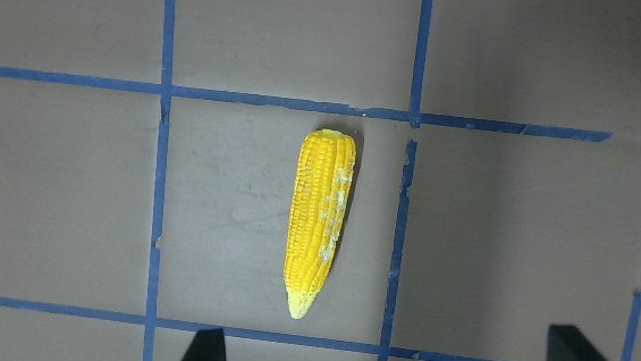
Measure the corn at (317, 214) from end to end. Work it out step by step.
Physical span ≈ 17.9 cm
Opposite edges: (302, 316), (331, 131)
Apparent span = √((331 - 302)² + (316 - 131)²) = 187 px
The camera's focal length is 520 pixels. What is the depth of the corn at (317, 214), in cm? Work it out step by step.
Depth = focal length · physical span / apparent span = 520 · 17.9 / 187 = 49.8 cm
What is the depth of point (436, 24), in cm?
48.2
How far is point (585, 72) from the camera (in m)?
0.483
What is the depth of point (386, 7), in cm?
48.2
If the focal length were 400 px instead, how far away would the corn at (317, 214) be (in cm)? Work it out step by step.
Depth = focal length · physical span / apparent span = 400 · 17.9 / 187 = 38.3 cm
